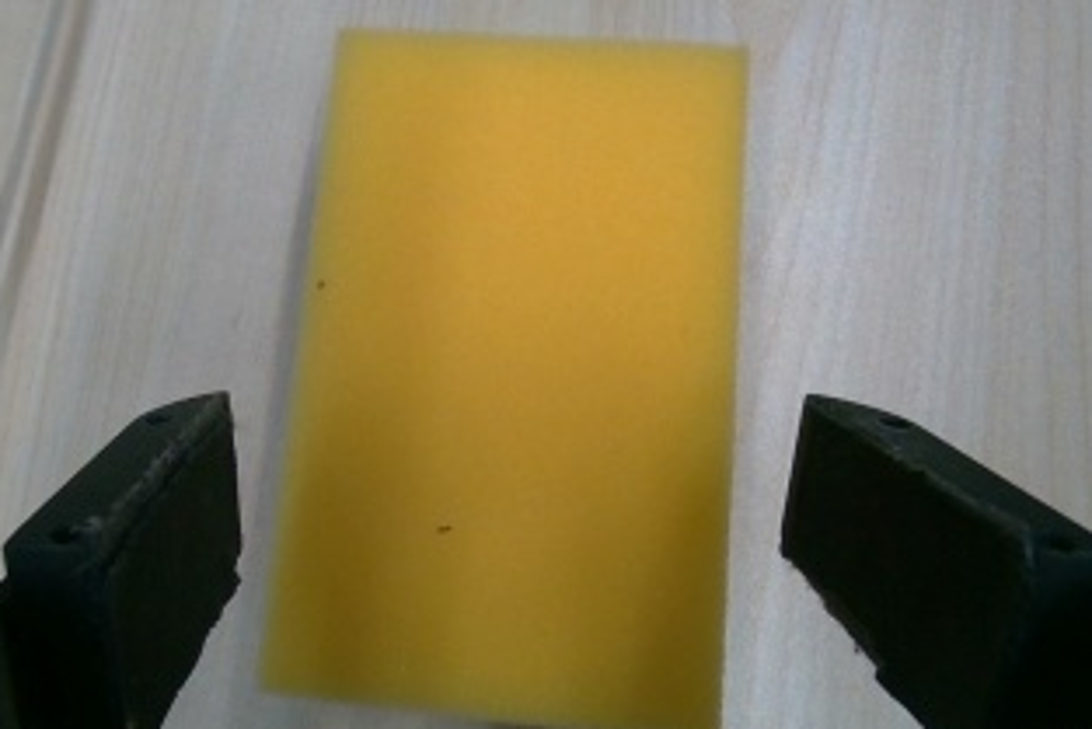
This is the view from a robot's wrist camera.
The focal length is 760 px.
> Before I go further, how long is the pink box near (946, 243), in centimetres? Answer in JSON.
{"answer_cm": null}
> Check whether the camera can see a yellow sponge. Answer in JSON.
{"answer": true}
